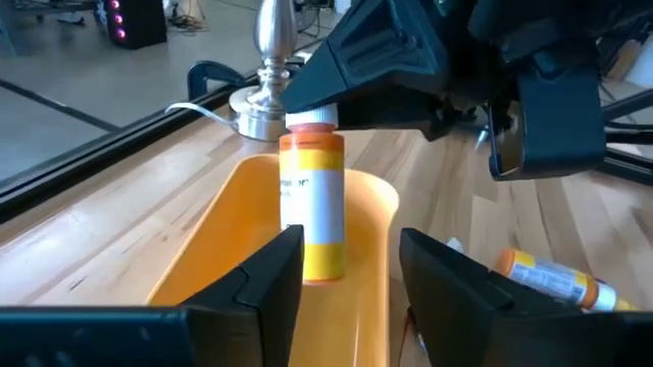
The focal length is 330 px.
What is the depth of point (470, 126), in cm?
61.2
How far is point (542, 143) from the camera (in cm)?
13.6
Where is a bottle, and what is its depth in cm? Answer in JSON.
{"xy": [310, 204], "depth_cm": 15.7}
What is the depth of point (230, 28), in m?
4.33
